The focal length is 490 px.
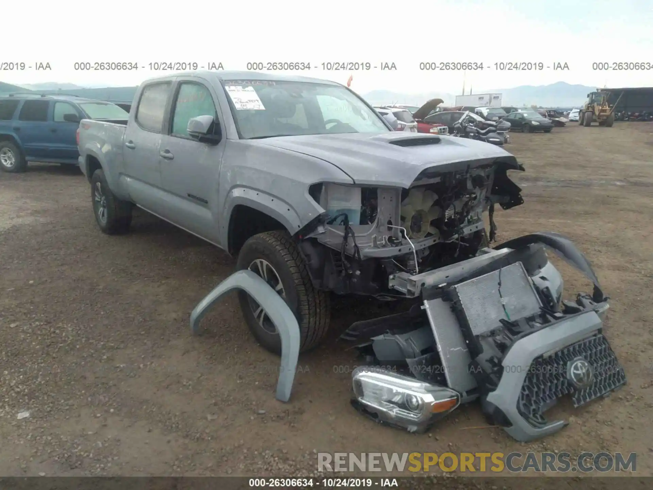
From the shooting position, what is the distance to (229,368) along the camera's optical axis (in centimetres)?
333

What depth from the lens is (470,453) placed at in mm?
2574

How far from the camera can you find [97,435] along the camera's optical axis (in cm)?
269

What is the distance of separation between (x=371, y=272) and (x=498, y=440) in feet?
3.80

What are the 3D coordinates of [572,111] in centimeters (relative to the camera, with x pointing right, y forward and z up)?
(2232, 4444, 1213)

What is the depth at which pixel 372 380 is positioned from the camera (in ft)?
9.03

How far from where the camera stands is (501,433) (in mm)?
2707

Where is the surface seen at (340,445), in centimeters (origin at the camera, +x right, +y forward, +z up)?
(7, 262, -107)

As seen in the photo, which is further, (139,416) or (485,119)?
(485,119)

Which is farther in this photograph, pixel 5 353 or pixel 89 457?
pixel 5 353

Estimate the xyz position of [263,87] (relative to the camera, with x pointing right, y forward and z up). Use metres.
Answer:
(-0.53, 4.09, 1.32)

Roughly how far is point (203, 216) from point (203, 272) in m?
1.18

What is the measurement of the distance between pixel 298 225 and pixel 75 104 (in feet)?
32.2

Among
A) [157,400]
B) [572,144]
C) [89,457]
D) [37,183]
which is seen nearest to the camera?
[89,457]

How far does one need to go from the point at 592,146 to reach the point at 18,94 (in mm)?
18812

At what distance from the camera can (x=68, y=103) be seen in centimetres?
1073

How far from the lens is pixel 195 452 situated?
8.42ft

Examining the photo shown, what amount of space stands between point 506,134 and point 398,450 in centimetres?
2028

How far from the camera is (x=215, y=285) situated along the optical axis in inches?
184

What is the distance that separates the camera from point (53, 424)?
2760 millimetres

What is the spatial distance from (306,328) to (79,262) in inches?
130

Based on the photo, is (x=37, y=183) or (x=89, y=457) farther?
(x=37, y=183)

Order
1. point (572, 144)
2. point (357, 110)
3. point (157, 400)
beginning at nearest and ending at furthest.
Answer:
point (157, 400)
point (357, 110)
point (572, 144)
